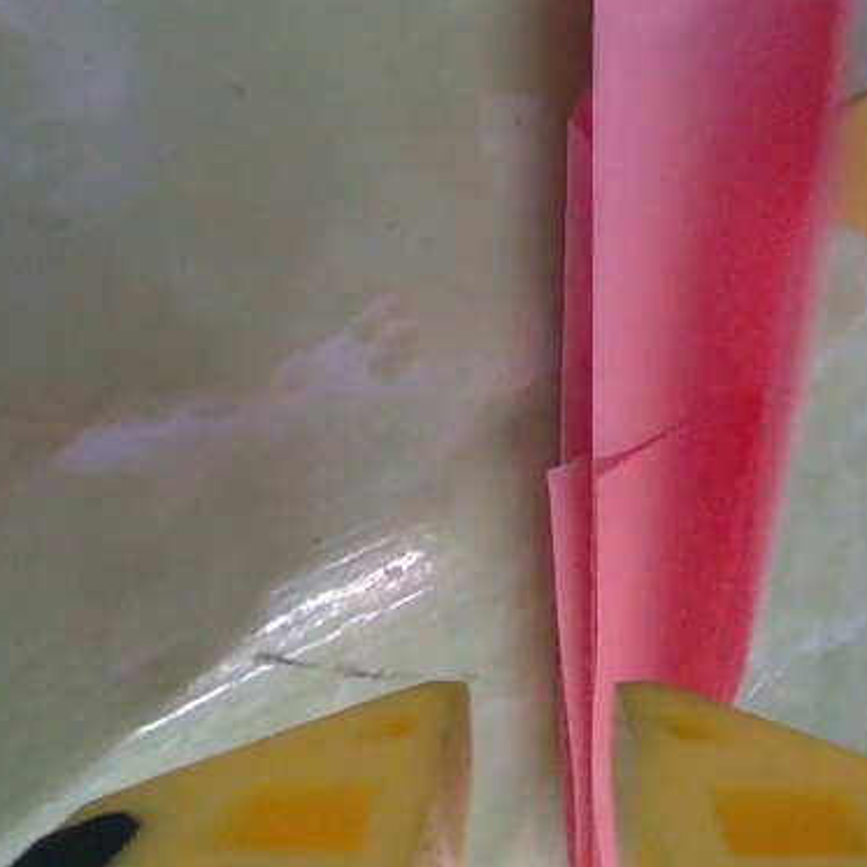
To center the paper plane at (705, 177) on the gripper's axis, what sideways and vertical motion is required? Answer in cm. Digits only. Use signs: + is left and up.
[-2.4, 3.2]
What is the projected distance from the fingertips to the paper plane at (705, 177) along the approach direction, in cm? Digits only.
6.9
